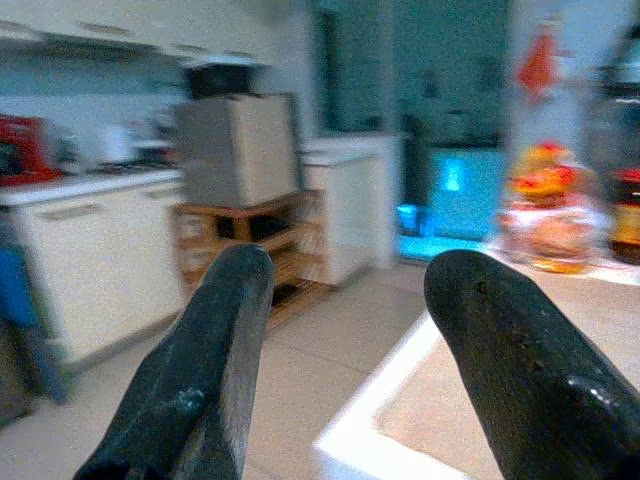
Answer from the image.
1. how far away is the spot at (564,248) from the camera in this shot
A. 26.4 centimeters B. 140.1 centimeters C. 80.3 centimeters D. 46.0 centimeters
D. 46.0 centimeters
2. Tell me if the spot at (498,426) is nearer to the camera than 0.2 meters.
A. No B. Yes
B. Yes
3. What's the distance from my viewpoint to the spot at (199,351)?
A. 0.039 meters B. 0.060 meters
B. 0.060 meters
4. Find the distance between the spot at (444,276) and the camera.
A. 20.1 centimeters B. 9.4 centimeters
B. 9.4 centimeters
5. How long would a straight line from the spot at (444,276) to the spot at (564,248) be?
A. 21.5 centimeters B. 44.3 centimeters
B. 44.3 centimeters
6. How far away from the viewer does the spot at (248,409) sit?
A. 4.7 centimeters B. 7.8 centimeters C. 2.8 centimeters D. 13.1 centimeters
B. 7.8 centimeters
